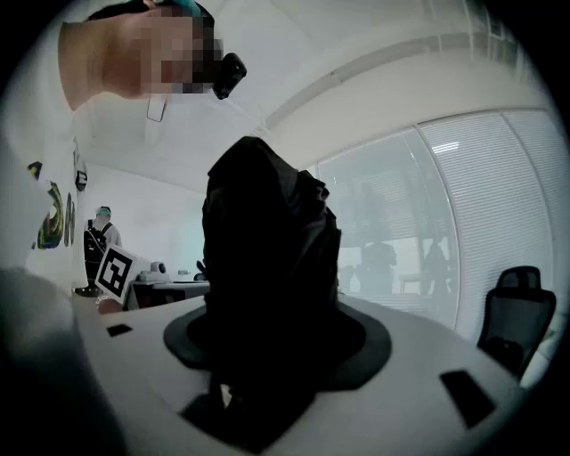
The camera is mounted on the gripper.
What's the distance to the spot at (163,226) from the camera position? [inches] 69.8
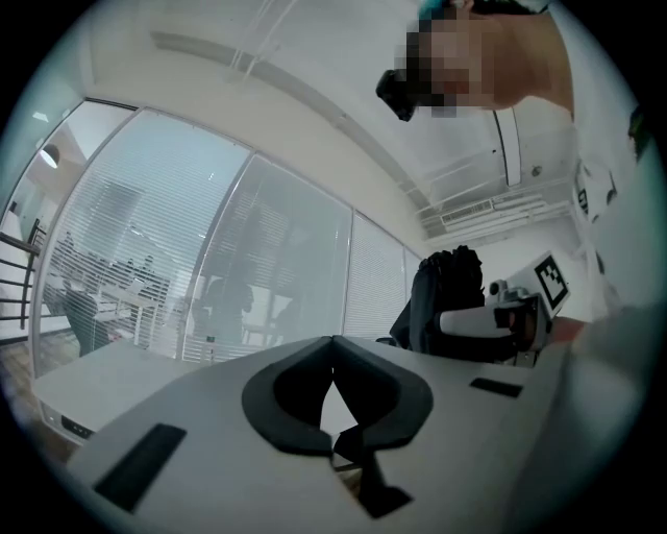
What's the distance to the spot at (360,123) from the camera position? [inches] 66.2
